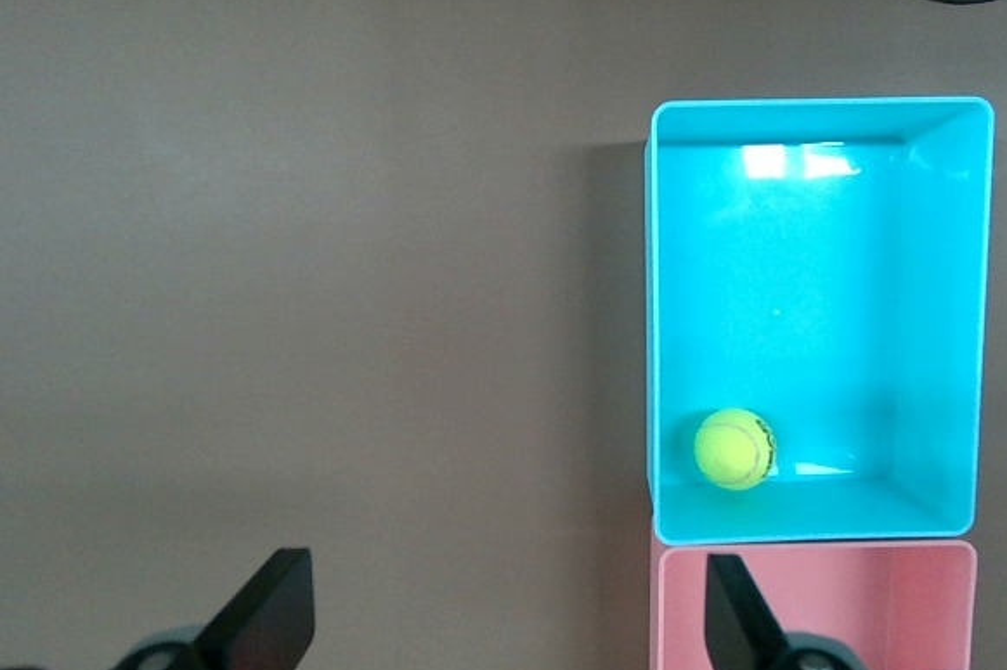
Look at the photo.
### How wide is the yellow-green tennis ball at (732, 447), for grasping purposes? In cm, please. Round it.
6 centimetres

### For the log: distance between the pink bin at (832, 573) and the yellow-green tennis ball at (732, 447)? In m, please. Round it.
0.18 metres

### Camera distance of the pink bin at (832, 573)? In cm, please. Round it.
60 centimetres

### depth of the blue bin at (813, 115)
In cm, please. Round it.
50 centimetres

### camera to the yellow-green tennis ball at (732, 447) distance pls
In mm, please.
536 millimetres

